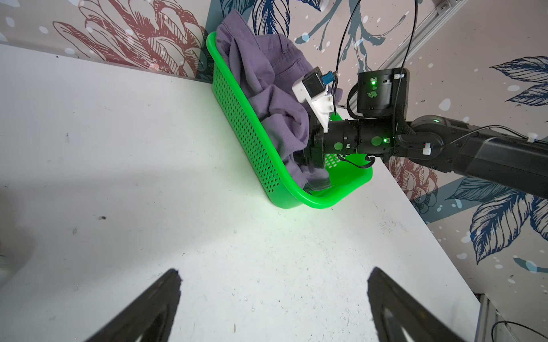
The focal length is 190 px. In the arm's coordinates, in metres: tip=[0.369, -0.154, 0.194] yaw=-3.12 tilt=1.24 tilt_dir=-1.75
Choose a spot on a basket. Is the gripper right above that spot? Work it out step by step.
Basket: at (245, 133)
Going straight down, the gripper lands at: (193, 315)
Offset right in the image ≈ 0.017 m
Offset up in the image ≈ 0.247 m
Image right, in the arm's axes = (cos(yaw), sin(yaw)) = (cos(-3.12), sin(-3.12)) = (-1.000, -0.022)
Image up, in the arm's axes = (-sin(yaw), cos(yaw)) = (0.022, -1.000)
Move = offset right · image right + offset up · image up = 0.017 · (-1.000, -0.022) + 0.247 · (0.022, -1.000) = (-0.012, -0.247) m
Target = tip + move = (0.369, -0.154) + (-0.012, -0.247) = (0.357, -0.401) m
Distance to move = √((-0.012)² + (-0.247)²) = 0.247 m
Lined up (within 0.02 m)? 0.247 ≥ 0.02, so no
